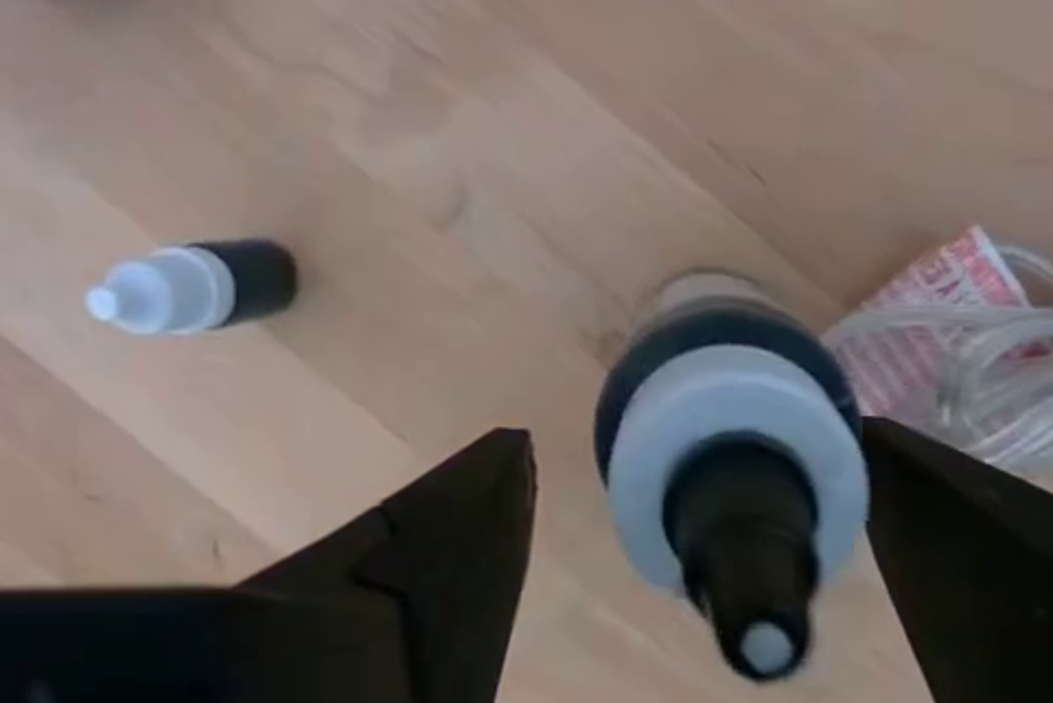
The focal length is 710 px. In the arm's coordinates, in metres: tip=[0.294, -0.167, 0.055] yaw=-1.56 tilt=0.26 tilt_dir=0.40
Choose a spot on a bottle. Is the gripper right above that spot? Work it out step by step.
Bottle: pixel (204, 285)
Spot straight below the gripper: (699, 443)
Offset right in the picture: about -0.099 m
Offset up in the picture: about 0.022 m
Picture right, in the arm's axes = (cos(yaw), sin(yaw)) = (cos(-1.56), sin(-1.56)) = (0.011, -1.000)
Picture up, in the arm's axes = (-sin(yaw), cos(yaw)) = (1.000, 0.011)
Move = offset right * picture right + offset up * picture up = -0.099 * (0.011, -1.000) + 0.022 * (1.000, 0.011) = (0.021, 0.099) m
Target = tip + move = (0.294, -0.167) + (0.021, 0.099) = (0.315, -0.068) m
Distance to move = sqrt(0.021^2 + 0.099^2) = 0.101 m
Lined up (within 0.02 m)? 0.101 >= 0.02, so no
